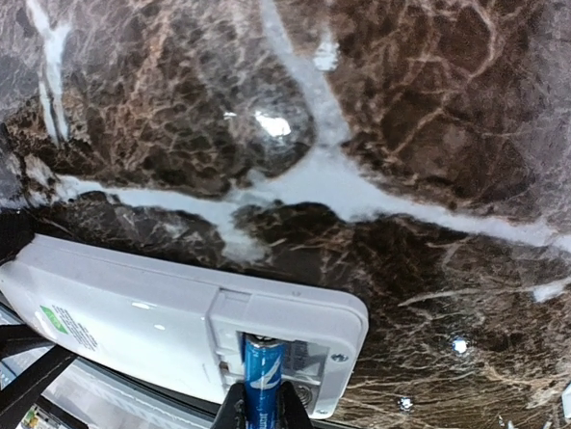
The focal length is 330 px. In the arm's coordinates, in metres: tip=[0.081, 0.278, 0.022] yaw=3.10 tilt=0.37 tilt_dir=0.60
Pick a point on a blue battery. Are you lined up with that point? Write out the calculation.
Blue battery: pixel (261, 380)
Spot straight below the gripper: (261, 395)
Gap right in the picture ~ 0.001 m
Gap up in the picture ~ 0.020 m
Picture right, in the arm's axes = (cos(yaw), sin(yaw)) = (cos(3.10), sin(3.10)) = (-0.999, 0.042)
Picture up, in the arm's axes = (-sin(yaw), cos(yaw)) = (-0.042, -0.999)
Move = gap right * picture right + gap up * picture up = 0.001 * (-0.999, 0.042) + 0.020 * (-0.042, -0.999) = (-0.002, -0.020) m
Goal = tip + move = (0.081, 0.278) + (-0.002, -0.020) = (0.079, 0.258) m
Length of the move = sqrt((-0.002)**2 + (-0.020)**2) = 0.02010 m
Lined up (within 0.02 m)? 0.02010 >= 0.02, so no
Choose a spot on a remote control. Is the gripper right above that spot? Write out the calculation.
Remote control: pixel (154, 314)
Spot straight below the gripper: (261, 395)
Gap right in the picture ~ -0.027 m
Gap up in the picture ~ 0.036 m
Picture right, in the arm's axes = (cos(yaw), sin(yaw)) = (cos(3.10), sin(3.10)) = (-0.999, 0.042)
Picture up, in the arm's axes = (-sin(yaw), cos(yaw)) = (-0.042, -0.999)
Move = gap right * picture right + gap up * picture up = -0.027 * (-0.999, 0.042) + 0.036 * (-0.042, -0.999) = (0.025, -0.037) m
Goal = tip + move = (0.081, 0.278) + (0.025, -0.037) = (0.106, 0.241) m
Length of the move = sqrt(0.025**2 + (-0.037)**2) = 0.045 m
Lined up (within 0.02 m)? 0.045 >= 0.02, so no
